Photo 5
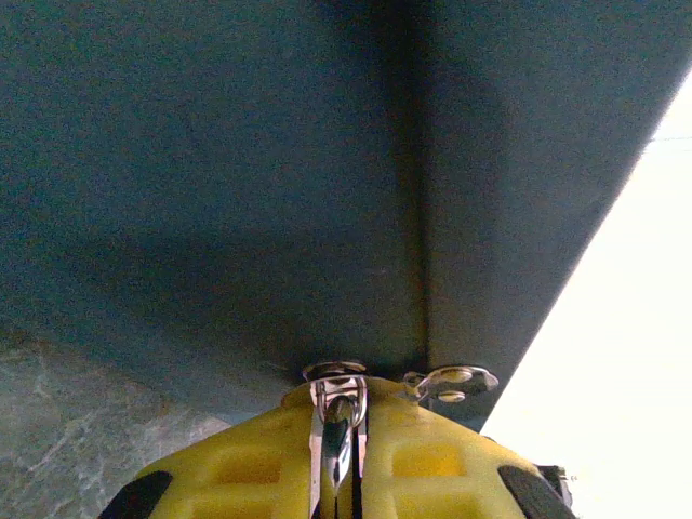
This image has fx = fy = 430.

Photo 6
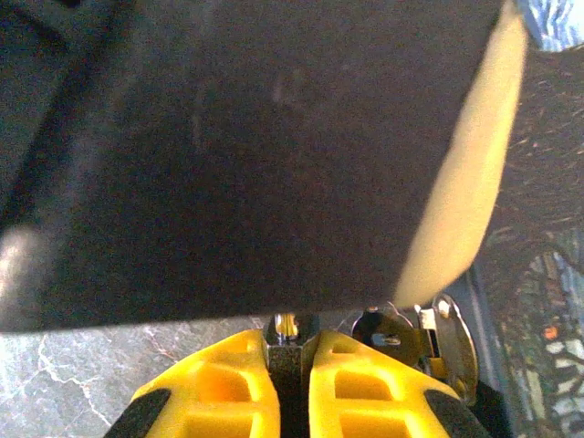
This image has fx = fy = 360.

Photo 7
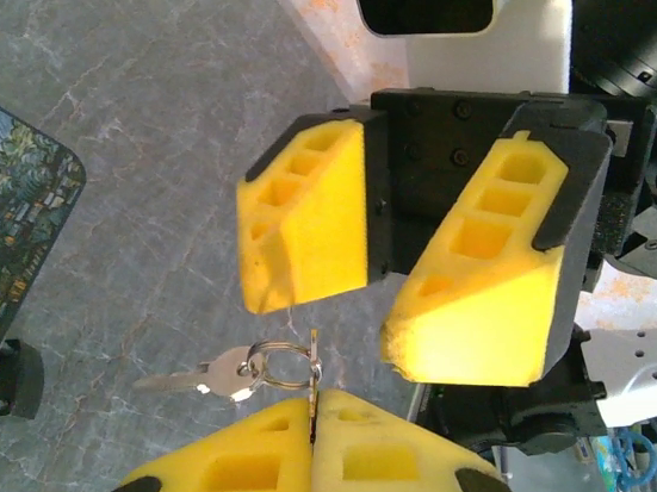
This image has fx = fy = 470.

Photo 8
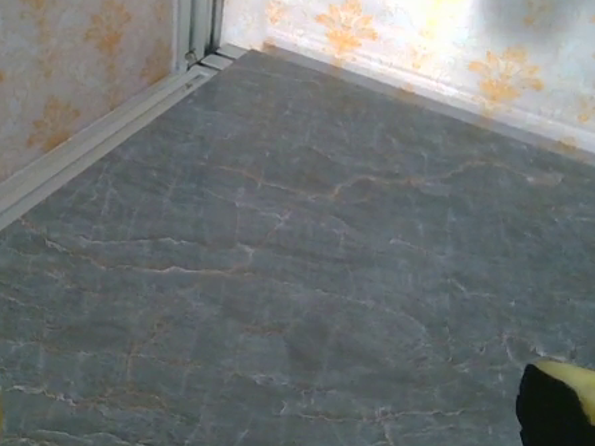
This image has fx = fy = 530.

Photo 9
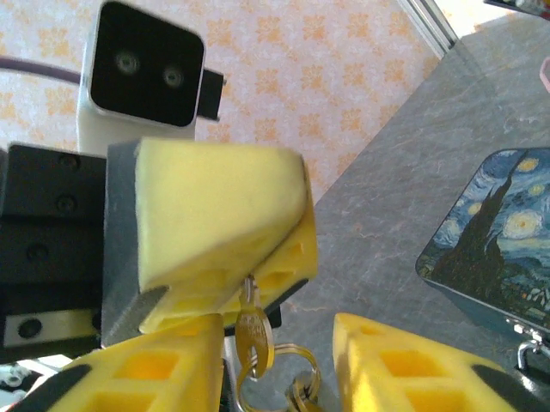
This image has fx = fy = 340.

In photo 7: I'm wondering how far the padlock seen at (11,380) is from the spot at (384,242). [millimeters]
161 mm.

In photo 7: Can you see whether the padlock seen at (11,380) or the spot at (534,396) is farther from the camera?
The spot at (534,396).

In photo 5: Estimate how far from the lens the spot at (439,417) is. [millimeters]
76 mm.

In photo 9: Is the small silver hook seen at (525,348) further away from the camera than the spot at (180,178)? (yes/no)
Yes.

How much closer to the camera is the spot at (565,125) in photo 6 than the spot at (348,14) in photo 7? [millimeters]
437 mm.

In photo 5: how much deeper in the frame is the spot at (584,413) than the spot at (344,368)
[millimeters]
490 mm.

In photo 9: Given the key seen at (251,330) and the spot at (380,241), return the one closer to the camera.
The key seen at (251,330).

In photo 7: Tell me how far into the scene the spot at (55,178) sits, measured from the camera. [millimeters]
189 mm.

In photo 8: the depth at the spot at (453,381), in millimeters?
263 mm.

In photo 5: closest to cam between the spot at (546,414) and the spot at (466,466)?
The spot at (466,466).

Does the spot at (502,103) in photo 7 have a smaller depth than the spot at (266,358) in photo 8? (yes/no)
Yes.

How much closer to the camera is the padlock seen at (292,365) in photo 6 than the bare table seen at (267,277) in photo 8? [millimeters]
219 mm.

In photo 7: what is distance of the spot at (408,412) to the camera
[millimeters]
432 mm.

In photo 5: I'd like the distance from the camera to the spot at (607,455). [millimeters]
550 mm.

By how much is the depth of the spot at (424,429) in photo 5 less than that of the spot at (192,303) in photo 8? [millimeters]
195 mm.

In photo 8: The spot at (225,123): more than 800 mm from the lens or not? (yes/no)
No.

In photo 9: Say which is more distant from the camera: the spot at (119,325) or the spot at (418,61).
The spot at (418,61).

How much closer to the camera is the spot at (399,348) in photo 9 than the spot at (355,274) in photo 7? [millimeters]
87 mm.

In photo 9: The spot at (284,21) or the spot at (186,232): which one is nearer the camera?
The spot at (186,232).

